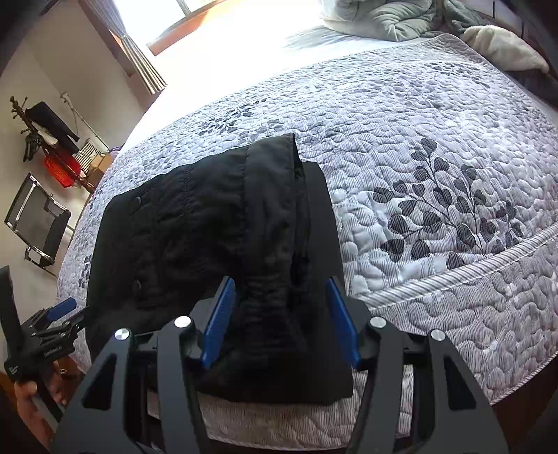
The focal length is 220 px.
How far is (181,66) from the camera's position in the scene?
139.3cm

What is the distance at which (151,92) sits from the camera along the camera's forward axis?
144.5 centimetres

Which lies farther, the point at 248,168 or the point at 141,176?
the point at 141,176

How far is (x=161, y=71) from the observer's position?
133.5 centimetres

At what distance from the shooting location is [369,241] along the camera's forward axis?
7.44 inches

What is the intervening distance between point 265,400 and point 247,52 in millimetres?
1422

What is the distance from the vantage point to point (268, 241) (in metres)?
0.131

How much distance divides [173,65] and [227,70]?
1.207 meters

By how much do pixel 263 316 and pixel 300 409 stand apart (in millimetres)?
102

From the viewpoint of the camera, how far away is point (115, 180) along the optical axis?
0.539 meters

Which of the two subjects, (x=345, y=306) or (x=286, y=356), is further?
(x=286, y=356)

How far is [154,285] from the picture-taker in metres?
0.153

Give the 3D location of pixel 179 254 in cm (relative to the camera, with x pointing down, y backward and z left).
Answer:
(1.9, -14.8, 7.6)

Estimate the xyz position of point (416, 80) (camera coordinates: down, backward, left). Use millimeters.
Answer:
(-300, -287, -276)

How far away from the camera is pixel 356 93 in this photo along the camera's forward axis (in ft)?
1.054

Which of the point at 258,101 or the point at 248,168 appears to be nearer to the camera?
the point at 248,168

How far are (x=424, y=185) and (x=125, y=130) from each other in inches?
112.85

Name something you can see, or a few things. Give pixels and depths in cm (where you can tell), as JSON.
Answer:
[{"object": "pants", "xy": [195, 224], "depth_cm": 14.7}, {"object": "folding chair", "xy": [35, 224]}, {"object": "clothes rack", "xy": [24, 118]}]
